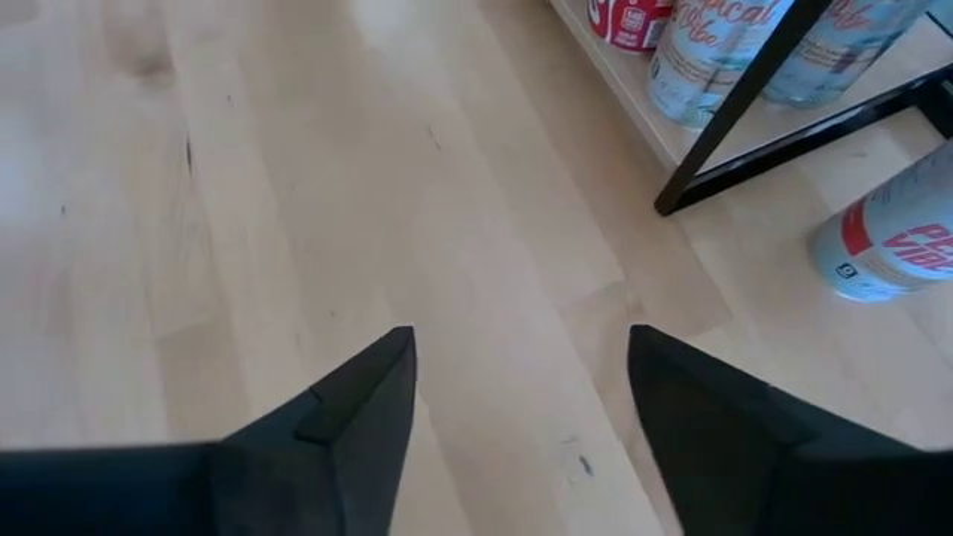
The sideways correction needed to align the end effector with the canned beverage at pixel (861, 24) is 17.1 cm right.
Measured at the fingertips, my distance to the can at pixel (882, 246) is 23.9 cm.
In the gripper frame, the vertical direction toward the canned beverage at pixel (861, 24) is up.
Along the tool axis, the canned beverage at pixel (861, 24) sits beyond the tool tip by 15.8 cm.
